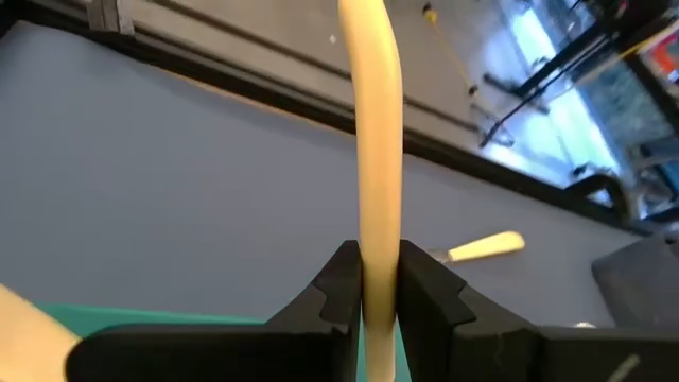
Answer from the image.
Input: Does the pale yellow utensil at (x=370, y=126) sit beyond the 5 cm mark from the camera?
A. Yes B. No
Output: A
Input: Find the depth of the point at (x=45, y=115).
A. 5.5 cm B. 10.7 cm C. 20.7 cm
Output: C
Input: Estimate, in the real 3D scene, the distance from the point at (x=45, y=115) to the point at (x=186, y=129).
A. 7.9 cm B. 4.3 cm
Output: A
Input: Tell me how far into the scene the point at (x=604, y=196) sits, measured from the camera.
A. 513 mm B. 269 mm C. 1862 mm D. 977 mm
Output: A
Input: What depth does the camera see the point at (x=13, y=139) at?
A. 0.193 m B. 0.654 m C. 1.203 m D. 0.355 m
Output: A
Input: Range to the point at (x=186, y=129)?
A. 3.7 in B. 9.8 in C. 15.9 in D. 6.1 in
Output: B
